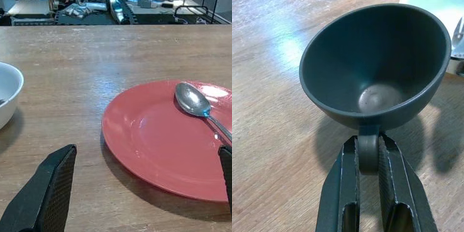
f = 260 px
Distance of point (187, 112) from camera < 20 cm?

No.

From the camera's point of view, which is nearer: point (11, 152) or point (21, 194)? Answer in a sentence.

Of point (11, 152) and point (21, 194), the shallower in depth is point (21, 194).

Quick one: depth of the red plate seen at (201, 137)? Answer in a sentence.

The depth of the red plate seen at (201, 137) is 26.6 cm.

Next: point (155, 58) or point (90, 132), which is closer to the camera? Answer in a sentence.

In the comparison between point (155, 58) and point (90, 132), the closer to the camera is point (90, 132).

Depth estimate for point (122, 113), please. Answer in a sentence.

The depth of point (122, 113) is 28.4 cm.

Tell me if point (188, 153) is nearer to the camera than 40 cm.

Yes.

